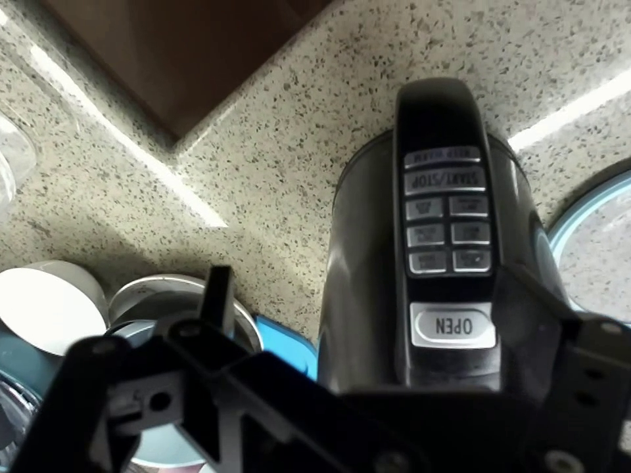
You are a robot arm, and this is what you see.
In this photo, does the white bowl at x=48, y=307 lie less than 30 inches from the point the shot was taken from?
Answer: yes
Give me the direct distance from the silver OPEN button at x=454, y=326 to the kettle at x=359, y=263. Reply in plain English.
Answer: roughly 4 inches
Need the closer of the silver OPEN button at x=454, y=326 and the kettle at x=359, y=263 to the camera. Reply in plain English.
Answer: That would be the silver OPEN button.
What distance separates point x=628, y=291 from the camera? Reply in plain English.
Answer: Approximately 17 inches.
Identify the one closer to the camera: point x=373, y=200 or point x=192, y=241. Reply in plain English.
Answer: I'd say point x=373, y=200.
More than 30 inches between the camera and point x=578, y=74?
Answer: no
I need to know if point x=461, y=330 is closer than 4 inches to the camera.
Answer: no
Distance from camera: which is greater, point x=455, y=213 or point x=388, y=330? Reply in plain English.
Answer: The more distant is point x=388, y=330.
